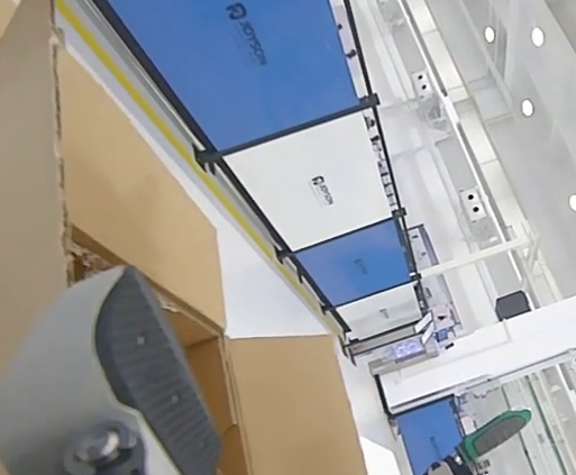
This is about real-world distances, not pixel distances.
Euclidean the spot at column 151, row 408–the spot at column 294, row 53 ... 9.8 feet
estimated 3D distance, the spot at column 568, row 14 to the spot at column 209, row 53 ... 15.9 feet
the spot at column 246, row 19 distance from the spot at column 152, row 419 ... 9.3 feet
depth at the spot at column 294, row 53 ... 9.5 feet
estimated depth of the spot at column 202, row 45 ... 9.2 feet
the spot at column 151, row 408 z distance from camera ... 0.3 feet
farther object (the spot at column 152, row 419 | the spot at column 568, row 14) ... The spot at column 568, row 14
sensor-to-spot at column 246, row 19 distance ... 8.9 feet
